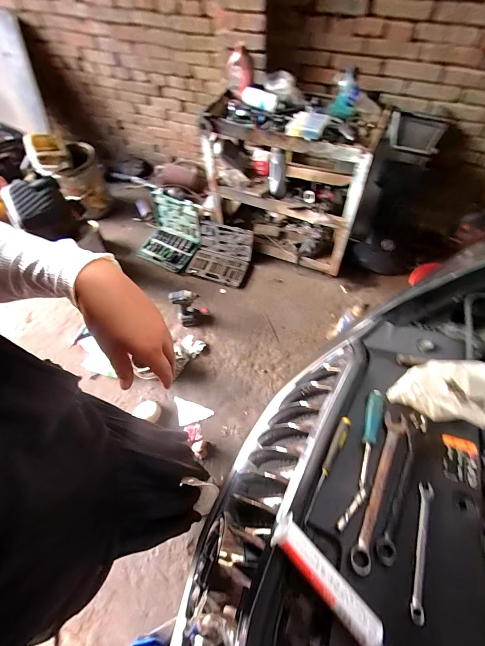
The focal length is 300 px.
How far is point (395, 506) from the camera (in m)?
0.412
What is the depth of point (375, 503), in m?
0.413
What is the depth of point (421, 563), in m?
0.385
